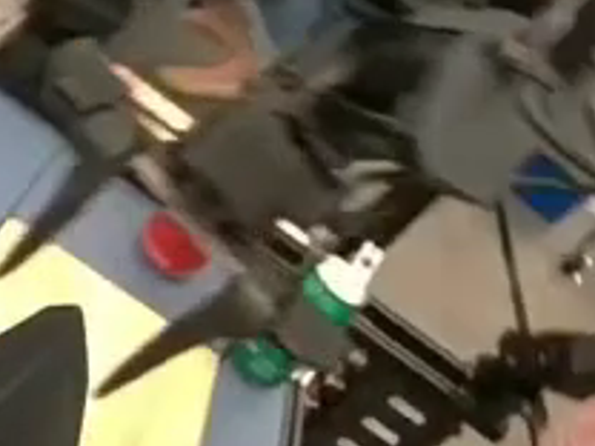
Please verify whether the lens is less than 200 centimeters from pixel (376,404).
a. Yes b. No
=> a.
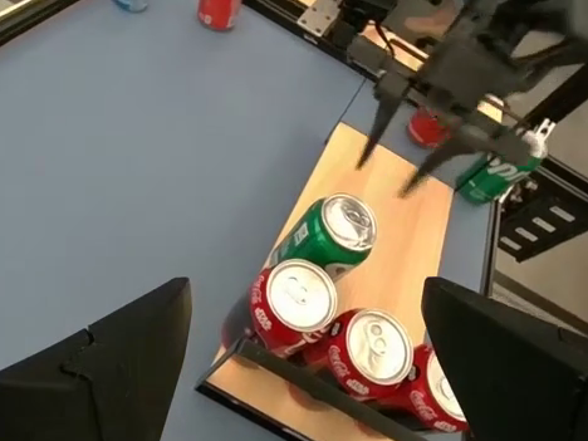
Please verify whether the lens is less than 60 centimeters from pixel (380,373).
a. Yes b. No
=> a.
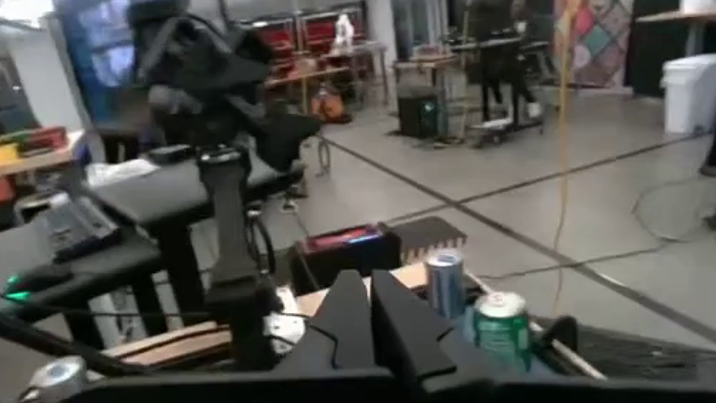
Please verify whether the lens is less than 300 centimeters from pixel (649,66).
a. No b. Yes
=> a.
